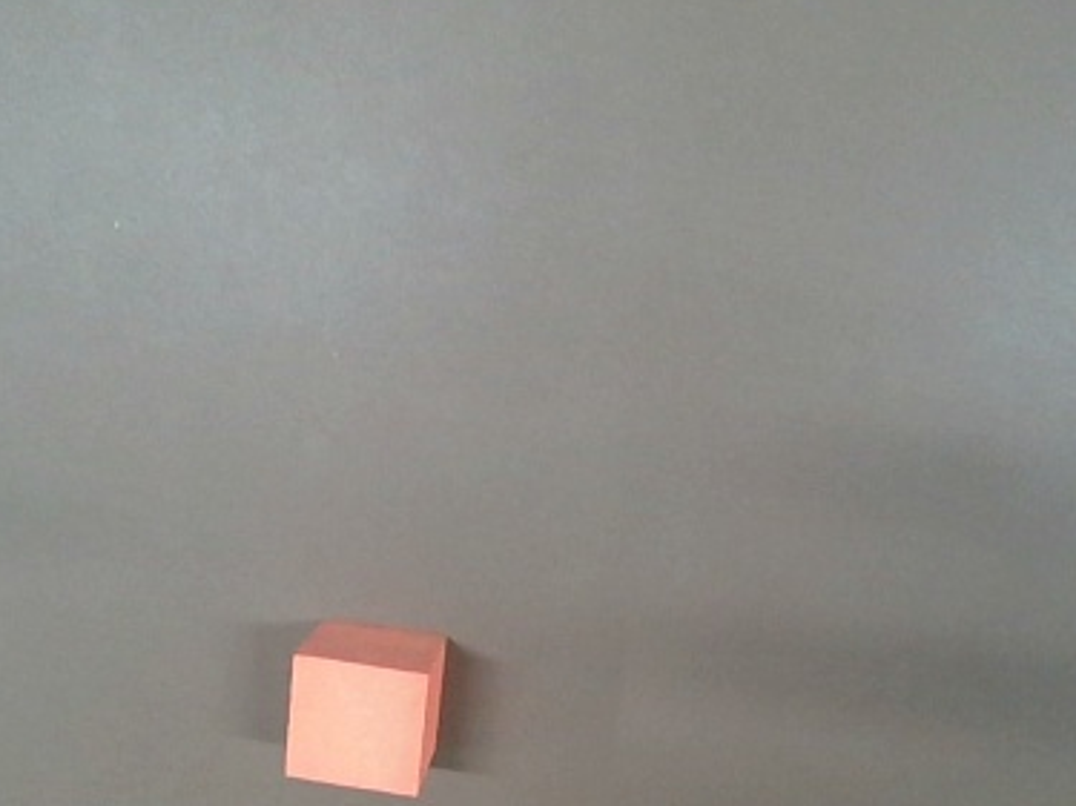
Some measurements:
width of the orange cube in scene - 0.07 m
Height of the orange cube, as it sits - 0.06 m
